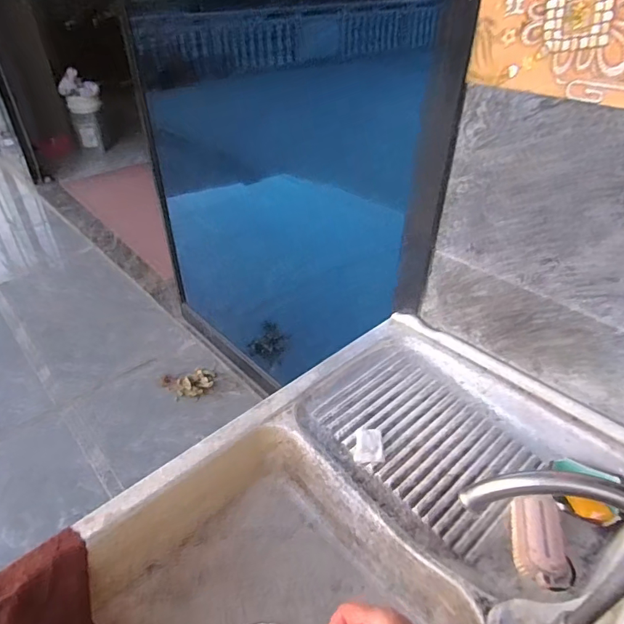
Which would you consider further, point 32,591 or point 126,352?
point 126,352

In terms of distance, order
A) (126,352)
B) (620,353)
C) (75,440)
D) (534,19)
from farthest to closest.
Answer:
(126,352) > (75,440) > (620,353) > (534,19)

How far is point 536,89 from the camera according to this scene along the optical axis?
0.647 metres

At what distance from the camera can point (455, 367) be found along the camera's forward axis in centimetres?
87.4

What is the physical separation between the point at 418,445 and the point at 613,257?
1.299ft

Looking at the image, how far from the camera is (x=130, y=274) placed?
2293 millimetres

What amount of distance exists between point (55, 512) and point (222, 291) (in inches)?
41.54

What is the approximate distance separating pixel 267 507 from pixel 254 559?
84mm

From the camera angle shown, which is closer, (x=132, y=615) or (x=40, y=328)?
(x=132, y=615)

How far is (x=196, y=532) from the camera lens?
736 mm

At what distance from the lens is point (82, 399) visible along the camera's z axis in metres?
1.671

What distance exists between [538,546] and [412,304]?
18.88 inches

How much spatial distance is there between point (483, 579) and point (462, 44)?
0.755 meters

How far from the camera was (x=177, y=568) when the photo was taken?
0.701 metres

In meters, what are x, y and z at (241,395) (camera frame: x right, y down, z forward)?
(-0.269, 0.317, 1.664)

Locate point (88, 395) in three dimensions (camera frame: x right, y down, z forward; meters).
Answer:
(-0.869, 0.327, 1.686)

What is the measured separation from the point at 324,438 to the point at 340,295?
1427mm

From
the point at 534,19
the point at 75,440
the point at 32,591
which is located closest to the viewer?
the point at 32,591

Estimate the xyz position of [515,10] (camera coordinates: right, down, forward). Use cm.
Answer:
(26.2, -38.8, 62.6)

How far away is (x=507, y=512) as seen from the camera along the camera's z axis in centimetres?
67.9

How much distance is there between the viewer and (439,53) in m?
0.715

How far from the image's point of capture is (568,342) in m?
0.742
